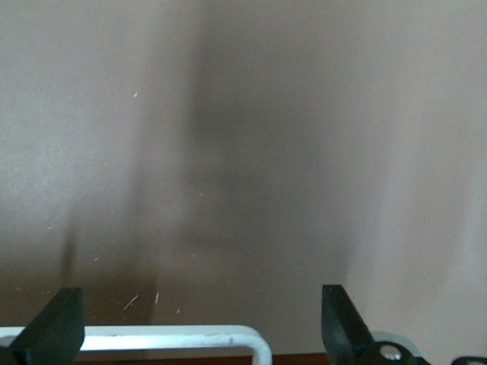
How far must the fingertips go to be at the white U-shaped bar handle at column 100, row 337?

13.2 centimeters

